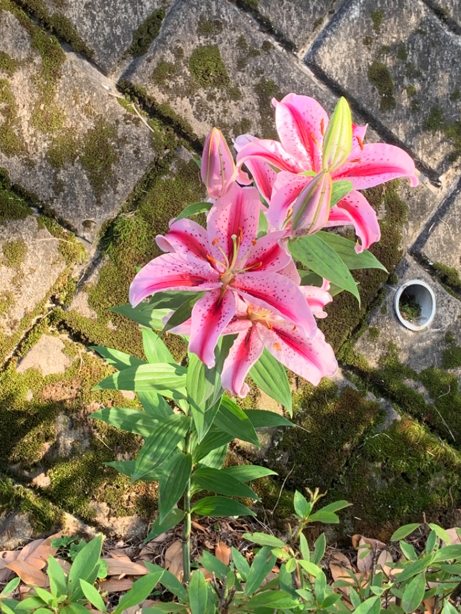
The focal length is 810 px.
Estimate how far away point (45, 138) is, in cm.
131.6
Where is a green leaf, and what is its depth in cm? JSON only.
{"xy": [148, 379], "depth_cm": 92.2}
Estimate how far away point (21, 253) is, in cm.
129.7
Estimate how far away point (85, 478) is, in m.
1.28
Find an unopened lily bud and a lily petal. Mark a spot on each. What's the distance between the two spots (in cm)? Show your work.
Unopened lily bud: pixel (338, 137), depth ≈ 69.9 cm
Lily petal: pixel (173, 277), depth ≈ 74.1 cm
Difference in the image plane ≈ 18.7 cm
Depth difference = 74.1 - 69.9 = 4.2 cm
Distance = sqrt(difference in the image plane^2 + depth difference^2) = sqrt(18.7^2 + 4.2^2) = 19.2 cm
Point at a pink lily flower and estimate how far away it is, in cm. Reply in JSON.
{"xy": [225, 271], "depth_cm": 76.5}
